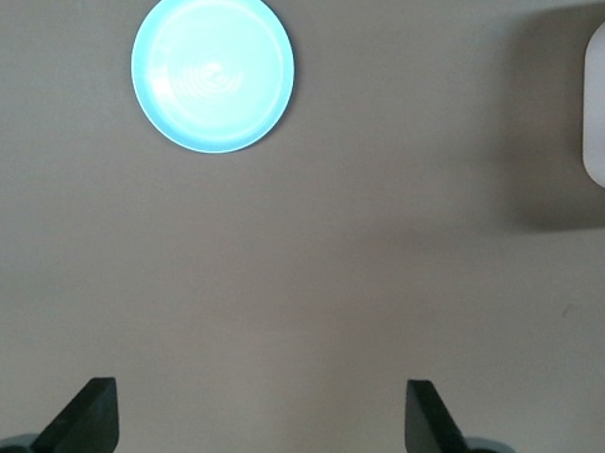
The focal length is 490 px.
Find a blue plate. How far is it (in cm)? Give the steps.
Position in the image: (214, 56)
Opposite edges: (131, 68), (293, 68)
Apparent span = 293 - 131 = 162 px
Physical span ≈ 18.5 cm
Depth = focal length × physical span / apparent span = 490 × 18.5 / 162 = 56.0 cm
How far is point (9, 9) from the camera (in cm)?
56.2
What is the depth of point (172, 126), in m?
0.577
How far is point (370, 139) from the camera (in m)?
0.580
